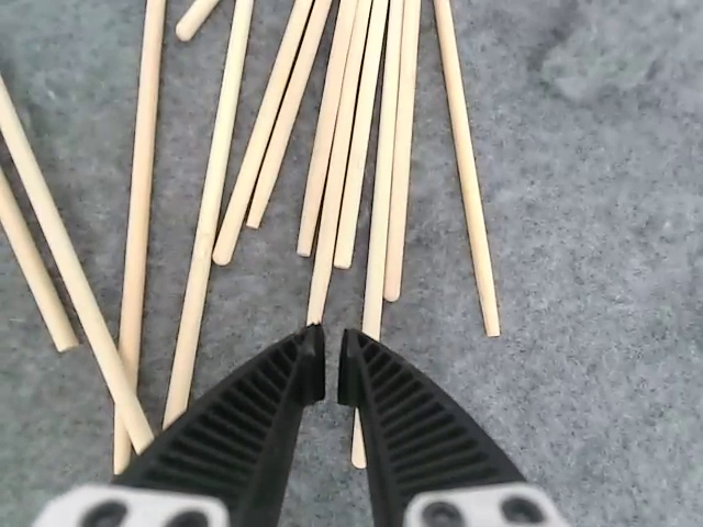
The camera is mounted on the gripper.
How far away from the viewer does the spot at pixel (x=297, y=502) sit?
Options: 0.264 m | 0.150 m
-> 0.150 m
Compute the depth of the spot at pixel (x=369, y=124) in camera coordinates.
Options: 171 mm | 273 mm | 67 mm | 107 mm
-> 171 mm
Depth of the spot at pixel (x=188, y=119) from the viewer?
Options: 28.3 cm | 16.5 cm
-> 16.5 cm
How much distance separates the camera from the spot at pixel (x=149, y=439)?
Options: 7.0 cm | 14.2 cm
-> 14.2 cm
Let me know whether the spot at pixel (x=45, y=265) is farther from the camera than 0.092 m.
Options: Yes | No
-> Yes
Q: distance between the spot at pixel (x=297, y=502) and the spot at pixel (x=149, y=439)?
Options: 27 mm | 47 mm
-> 47 mm
